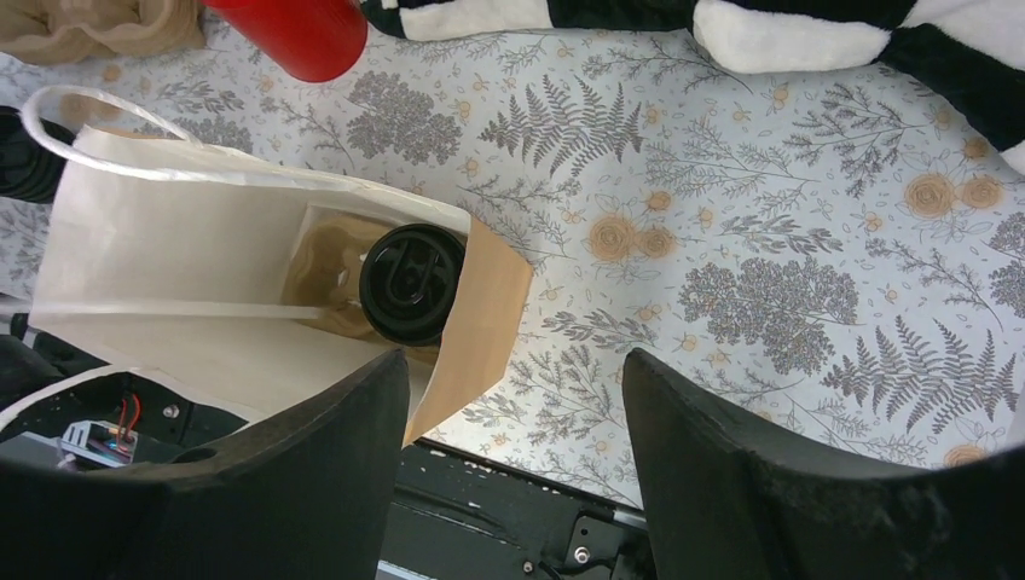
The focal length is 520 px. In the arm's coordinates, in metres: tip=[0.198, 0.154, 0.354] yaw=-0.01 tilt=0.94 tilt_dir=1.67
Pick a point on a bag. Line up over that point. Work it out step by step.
Bag: at (183, 216)
Where the gripper would land: (574, 336)
Gap right in the image ≈ -0.243 m
Gap up in the image ≈ 0.081 m
Image right, in the arm's axes = (cos(yaw), sin(yaw)) = (cos(-0.01), sin(-0.01)) = (1.000, -0.010)
Image up, in the arm's axes = (-sin(yaw), cos(yaw)) = (0.010, 1.000)
Move = gap right · image right + gap up · image up = -0.243 · (1.000, -0.010) + 0.081 · (0.010, 1.000) = (-0.242, 0.083) m
Target = tip + move = (0.198, 0.154) + (-0.242, 0.083) = (-0.044, 0.237) m
Distance to move = √((-0.242)² + 0.083²) = 0.256 m
Lined up to begin with (within 0.02 m)? 0.256 ≥ 0.02, so no
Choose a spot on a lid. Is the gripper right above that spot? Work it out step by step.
Lid: at (411, 271)
Where the gripper would land: (574, 336)
Gap right in the image ≈ -0.108 m
Gap up in the image ≈ 0.049 m
Image right, in the arm's axes = (cos(yaw), sin(yaw)) = (cos(-0.01), sin(-0.01)) = (1.000, -0.010)
Image up, in the arm's axes = (-sin(yaw), cos(yaw)) = (0.010, 1.000)
Move = gap right · image right + gap up · image up = -0.108 · (1.000, -0.010) + 0.049 · (0.010, 1.000) = (-0.108, 0.050) m
Target = tip + move = (0.198, 0.154) + (-0.108, 0.050) = (0.090, 0.204) m
Distance to move = √((-0.108)² + 0.050²) = 0.119 m
Lined up (within 0.02 m)? 0.119 ≥ 0.02, so no
